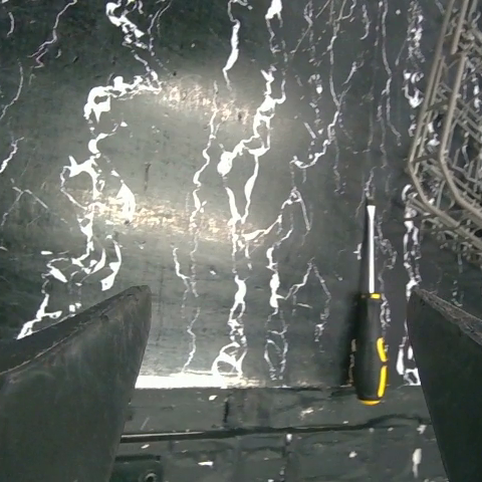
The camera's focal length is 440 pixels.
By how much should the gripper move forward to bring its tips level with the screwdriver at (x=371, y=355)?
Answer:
Roughly 3.8 in ahead of the tips.
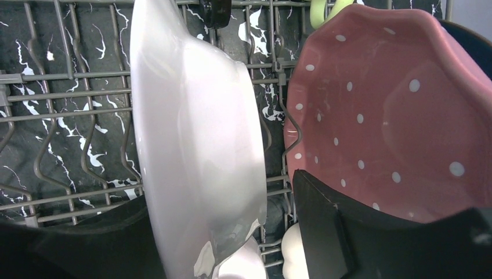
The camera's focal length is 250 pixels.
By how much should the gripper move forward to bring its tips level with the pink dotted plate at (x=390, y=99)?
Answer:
Roughly 0.9 in ahead of the tips.
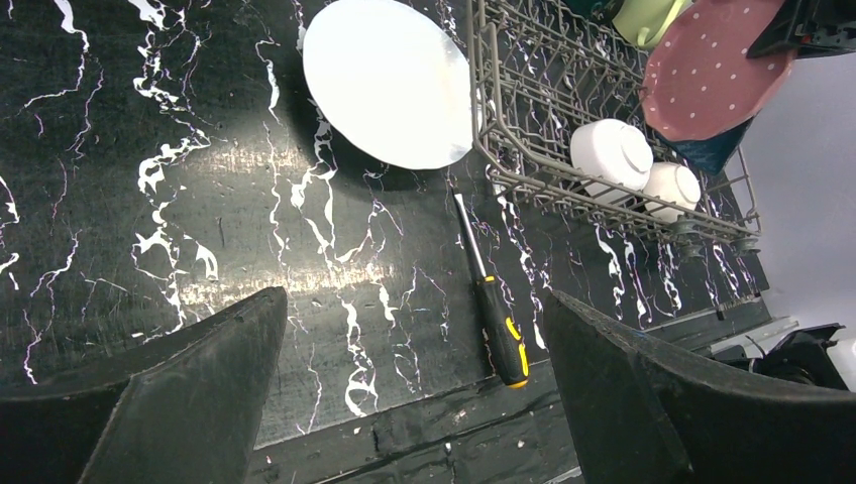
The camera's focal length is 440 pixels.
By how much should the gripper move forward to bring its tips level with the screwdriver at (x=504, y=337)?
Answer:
Roughly 4.2 in ahead of the tips.
